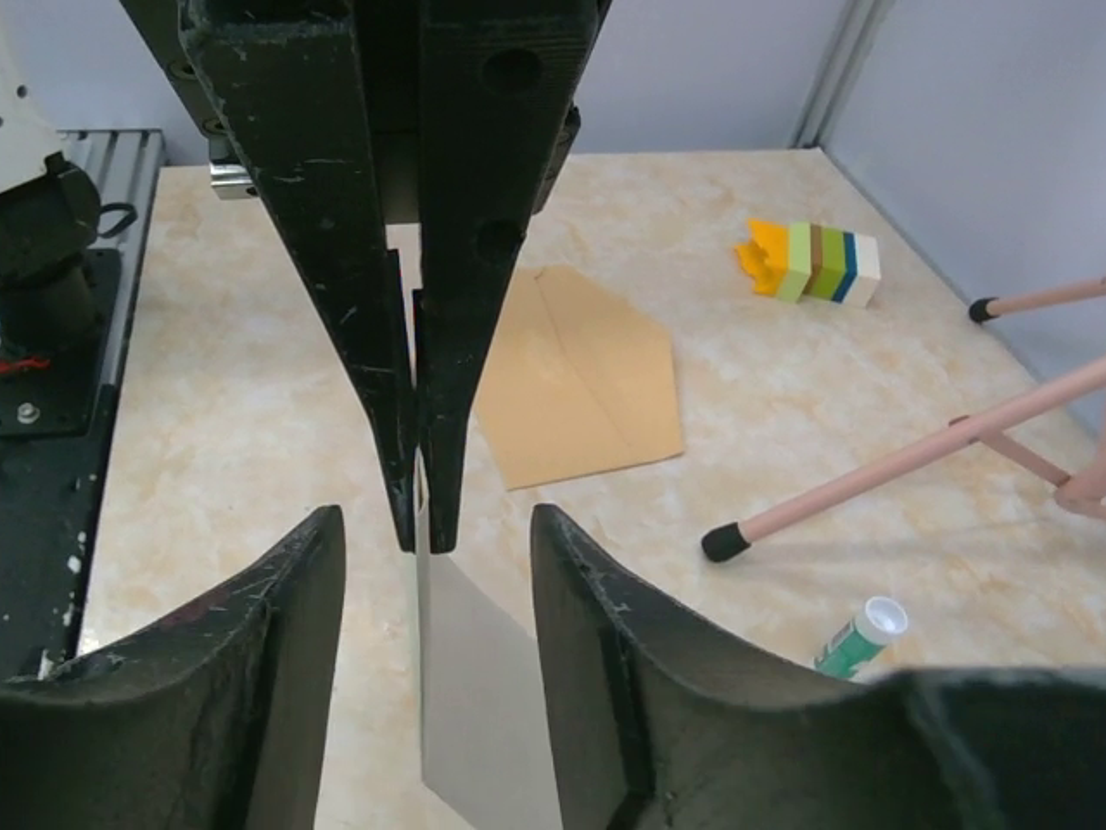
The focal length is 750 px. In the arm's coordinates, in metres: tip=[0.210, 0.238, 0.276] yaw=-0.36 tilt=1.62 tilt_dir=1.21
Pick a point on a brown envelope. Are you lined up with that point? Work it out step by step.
Brown envelope: pixel (578, 389)
Going straight down, the gripper lands: below the image
Offset right in the image ≈ 0.121 m
Offset up in the image ≈ 0.306 m
Image right, in the arm's axes = (cos(yaw), sin(yaw)) = (cos(-0.36), sin(-0.36)) = (0.936, -0.352)
Image up, in the arm's axes = (-sin(yaw), cos(yaw)) = (0.352, 0.936)
Move = offset right × image right + offset up × image up = 0.121 × (0.936, -0.352) + 0.306 × (0.352, 0.936) = (0.221, 0.244) m
Goal = tip + move = (0.210, 0.238) + (0.221, 0.244) = (0.431, 0.482) m
Length of the move = √(0.221² + 0.244²) = 0.329 m
Lined up (within 0.02 m)? 0.329 ≥ 0.02, so no
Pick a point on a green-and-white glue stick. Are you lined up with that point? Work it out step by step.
Green-and-white glue stick: pixel (877, 626)
Going straight down, the gripper lands: below the image
Offset right in the image ≈ 0.221 m
Offset up in the image ≈ 0.080 m
Image right, in the arm's axes = (cos(yaw), sin(yaw)) = (cos(-0.36), sin(-0.36)) = (0.936, -0.352)
Image up, in the arm's axes = (-sin(yaw), cos(yaw)) = (0.352, 0.936)
Move = offset right × image right + offset up × image up = 0.221 × (0.936, -0.352) + 0.080 × (0.352, 0.936) = (0.235, -0.003) m
Goal = tip + move = (0.210, 0.238) + (0.235, -0.003) = (0.445, 0.235) m
Length of the move = √(0.235² + (-0.003)²) = 0.235 m
Lined up (within 0.02 m)? 0.235 ≥ 0.02, so no
